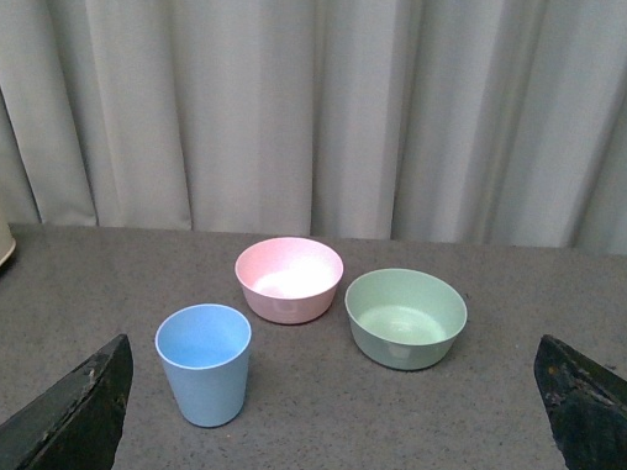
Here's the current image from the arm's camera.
The point at x=49, y=183 — depth? Tell me briefly.
Answer:
Roughly 25.8 inches.
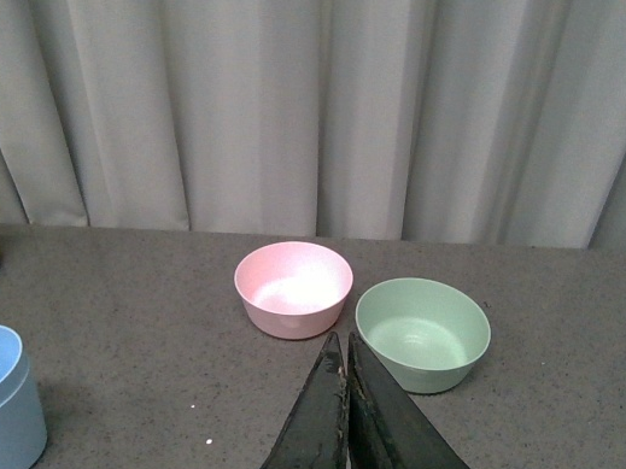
The point at x=292, y=142 — depth? Tell me briefly.
Answer:
Roughly 22.5 inches.
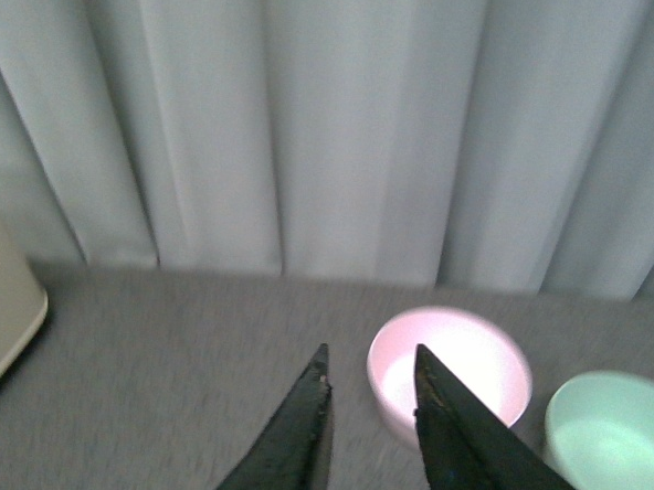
The point at x=333, y=52 — depth? Tell me briefly.
Answer:
Roughly 13.7 inches.
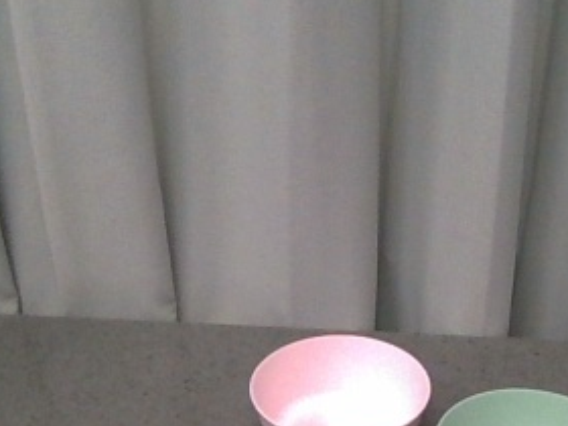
The point at x=138, y=416 — depth? Tell me briefly.
Answer:
Roughly 22.7 inches.
